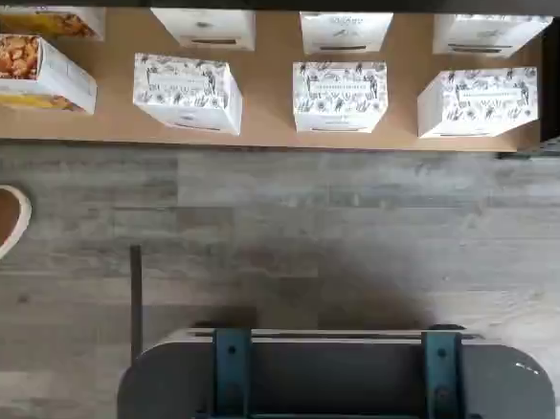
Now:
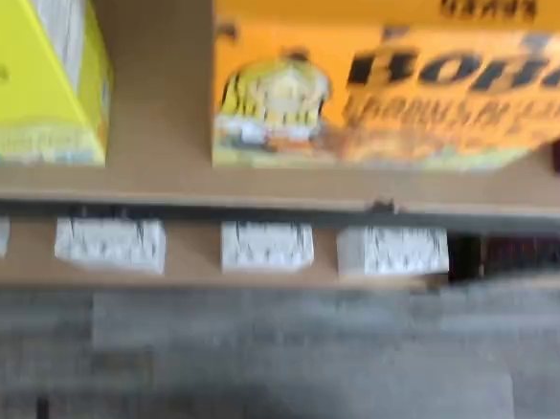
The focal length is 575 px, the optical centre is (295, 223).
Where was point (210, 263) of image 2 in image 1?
[286, 124]
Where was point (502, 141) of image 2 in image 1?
out of view
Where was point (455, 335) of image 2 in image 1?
[544, 202]
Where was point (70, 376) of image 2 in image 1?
[159, 229]
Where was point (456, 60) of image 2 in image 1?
out of view
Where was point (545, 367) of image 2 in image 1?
out of view
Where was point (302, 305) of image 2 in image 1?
[380, 168]
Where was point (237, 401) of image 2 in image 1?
[314, 259]
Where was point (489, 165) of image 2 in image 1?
out of view
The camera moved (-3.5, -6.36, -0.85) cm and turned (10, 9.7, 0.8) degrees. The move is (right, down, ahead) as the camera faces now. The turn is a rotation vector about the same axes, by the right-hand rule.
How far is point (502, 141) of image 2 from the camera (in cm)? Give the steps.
Same point in image 1: out of view, so can't triangulate
Estimated depth: about 25.7 cm
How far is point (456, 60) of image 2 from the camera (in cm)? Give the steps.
Same point in image 1: out of view, so can't triangulate
Estimated depth: about 17.8 cm
